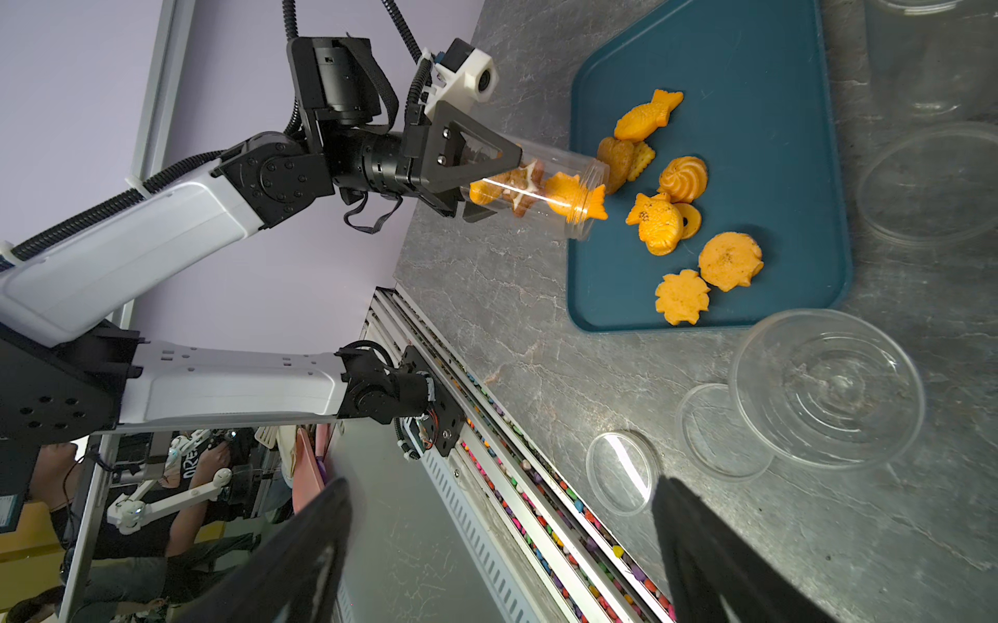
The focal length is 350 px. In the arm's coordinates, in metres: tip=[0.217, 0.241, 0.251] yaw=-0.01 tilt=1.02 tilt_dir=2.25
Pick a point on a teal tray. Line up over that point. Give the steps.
Teal tray: pixel (784, 81)
Spot straight below the gripper: (739, 440)
Offset right in the picture ~ 0.066 m
Offset up in the picture ~ 0.251 m
Picture right, in the arm's axes = (cos(yaw), sin(yaw)) = (cos(-0.01), sin(-0.01)) = (1.000, -0.010)
Picture up, in the arm's axes = (-sin(yaw), cos(yaw)) = (0.010, 1.000)
Move = offset right * picture right + offset up * picture up = 0.066 * (1.000, -0.010) + 0.251 * (0.010, 1.000) = (0.069, 0.250) m
Target = tip + move = (0.217, 0.241) + (0.069, 0.250) = (0.286, 0.491) m
Distance to move = sqrt(0.069**2 + 0.250**2) = 0.259 m
Already lined up (within 0.02 m)? 0.259 >= 0.02, so no
